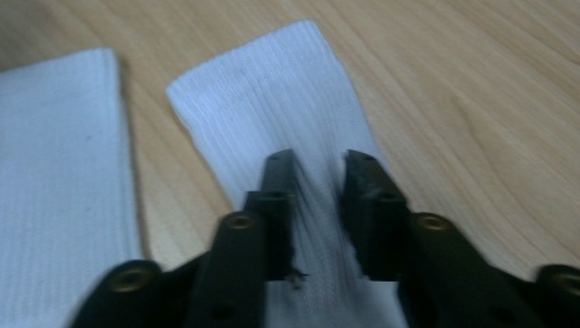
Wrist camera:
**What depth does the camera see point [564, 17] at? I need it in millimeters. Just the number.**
140

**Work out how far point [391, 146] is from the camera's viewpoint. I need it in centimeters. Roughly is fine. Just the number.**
12

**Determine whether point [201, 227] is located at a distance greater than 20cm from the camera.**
Nope.

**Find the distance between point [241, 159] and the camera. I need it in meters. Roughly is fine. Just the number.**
0.10

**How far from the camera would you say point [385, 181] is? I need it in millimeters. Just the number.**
79

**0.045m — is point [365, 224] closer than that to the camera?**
Nope.

